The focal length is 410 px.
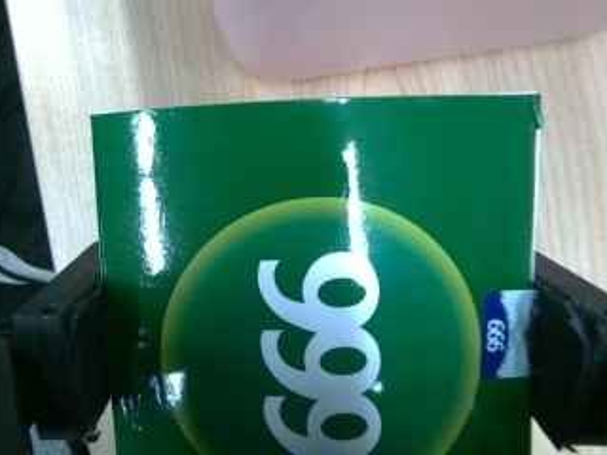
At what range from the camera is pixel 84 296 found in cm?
6.8

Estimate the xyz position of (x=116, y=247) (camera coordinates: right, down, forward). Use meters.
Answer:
(-0.033, 0.004, 0.071)

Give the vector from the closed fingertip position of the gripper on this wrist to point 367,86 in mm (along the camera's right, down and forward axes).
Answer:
(26, -61, 50)

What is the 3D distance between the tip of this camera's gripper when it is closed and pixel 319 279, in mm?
41

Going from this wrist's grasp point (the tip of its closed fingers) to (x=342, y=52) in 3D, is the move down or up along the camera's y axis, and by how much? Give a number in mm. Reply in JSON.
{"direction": "up", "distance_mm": 67}

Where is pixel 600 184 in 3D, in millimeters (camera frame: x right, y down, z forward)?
(117, -17, 173)

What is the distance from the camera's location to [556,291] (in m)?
0.07

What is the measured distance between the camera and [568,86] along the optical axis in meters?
0.17

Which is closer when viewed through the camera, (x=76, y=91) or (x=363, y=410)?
(x=363, y=410)

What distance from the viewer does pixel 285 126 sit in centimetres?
6.9

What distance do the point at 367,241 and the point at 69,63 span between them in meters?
0.14

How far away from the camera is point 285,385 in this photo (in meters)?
0.07

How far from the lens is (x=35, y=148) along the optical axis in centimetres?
14.7

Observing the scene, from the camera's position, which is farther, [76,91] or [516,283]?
[76,91]

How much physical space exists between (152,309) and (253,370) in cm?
2.1

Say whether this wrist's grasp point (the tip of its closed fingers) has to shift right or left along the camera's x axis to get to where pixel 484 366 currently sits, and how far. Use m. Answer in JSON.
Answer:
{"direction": "right", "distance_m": 0.034}

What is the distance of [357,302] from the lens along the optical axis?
0.07 meters

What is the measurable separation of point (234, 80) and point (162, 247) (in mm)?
104

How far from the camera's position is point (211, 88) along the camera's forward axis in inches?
6.09

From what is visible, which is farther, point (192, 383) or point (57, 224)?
point (57, 224)

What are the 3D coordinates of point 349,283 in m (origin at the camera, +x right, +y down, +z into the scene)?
(0.008, 0.010, 0.073)

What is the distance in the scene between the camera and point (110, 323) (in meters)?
0.07

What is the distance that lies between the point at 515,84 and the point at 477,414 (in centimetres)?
13.6

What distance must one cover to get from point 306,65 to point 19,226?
0.21 m
